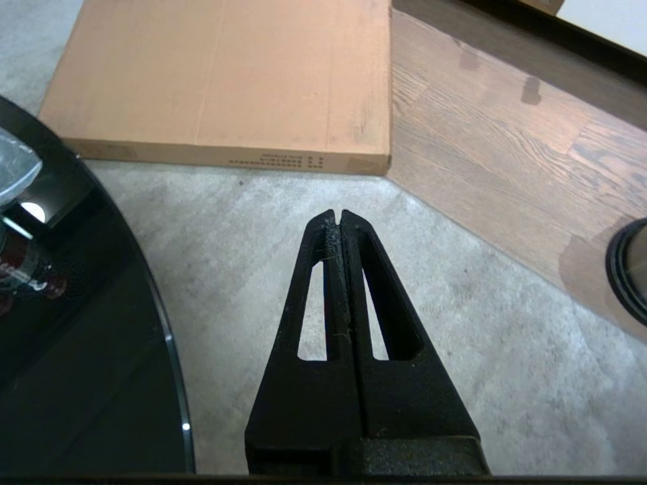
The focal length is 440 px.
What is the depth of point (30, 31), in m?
1.075
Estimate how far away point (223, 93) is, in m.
0.889
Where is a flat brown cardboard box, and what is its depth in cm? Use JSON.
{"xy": [226, 73], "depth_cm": 91.0}
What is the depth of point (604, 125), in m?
0.937
